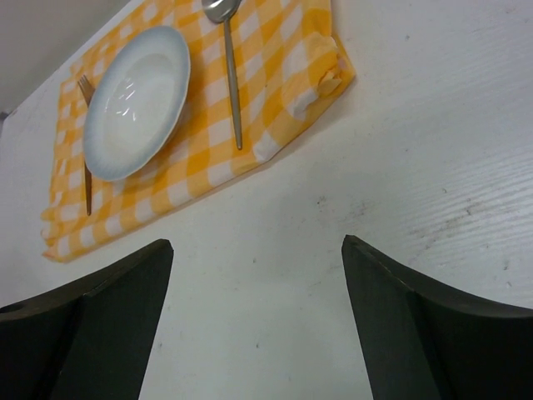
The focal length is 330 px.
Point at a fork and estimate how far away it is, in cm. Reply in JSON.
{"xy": [82, 85], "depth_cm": 51.0}
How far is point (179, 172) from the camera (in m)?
0.32
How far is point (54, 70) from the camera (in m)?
0.65
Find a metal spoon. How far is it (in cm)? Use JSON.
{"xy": [219, 12], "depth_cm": 34.9}
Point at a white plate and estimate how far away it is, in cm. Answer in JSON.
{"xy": [139, 96], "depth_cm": 39.2}
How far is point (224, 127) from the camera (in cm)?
31.1
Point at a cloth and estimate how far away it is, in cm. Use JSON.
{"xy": [295, 68], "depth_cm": 24.2}
